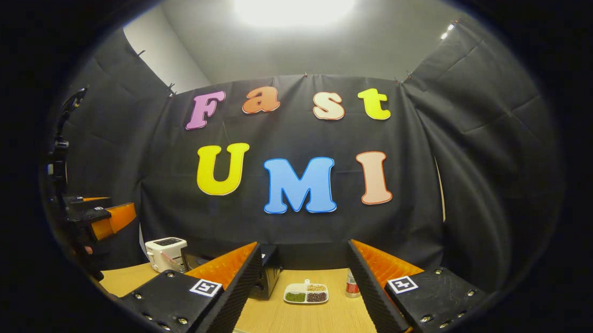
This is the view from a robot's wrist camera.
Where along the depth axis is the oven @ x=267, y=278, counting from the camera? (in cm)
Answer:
It's roughly 42.1 cm from the lens.
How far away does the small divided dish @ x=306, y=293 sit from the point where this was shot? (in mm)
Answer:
456 mm.
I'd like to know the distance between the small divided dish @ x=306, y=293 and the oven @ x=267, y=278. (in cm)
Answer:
It's about 18.1 cm.
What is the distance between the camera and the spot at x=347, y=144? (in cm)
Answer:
83.9 cm, roughly.
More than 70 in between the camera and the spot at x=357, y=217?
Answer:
no
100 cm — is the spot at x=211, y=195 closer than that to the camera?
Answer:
yes
